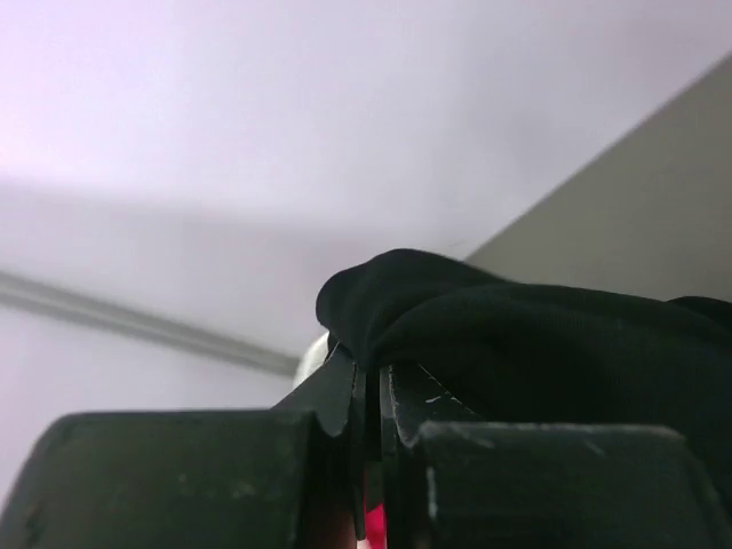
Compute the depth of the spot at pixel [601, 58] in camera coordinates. Approximately 19.0 inches.
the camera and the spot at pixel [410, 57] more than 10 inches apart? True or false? True.
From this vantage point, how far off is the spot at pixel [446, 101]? Roughly 18.9 inches.
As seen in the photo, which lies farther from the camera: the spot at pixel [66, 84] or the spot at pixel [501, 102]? Probably the spot at pixel [501, 102].
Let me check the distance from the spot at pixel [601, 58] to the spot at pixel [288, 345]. Roughly 23.1 inches.
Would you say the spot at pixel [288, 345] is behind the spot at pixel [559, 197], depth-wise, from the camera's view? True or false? True.
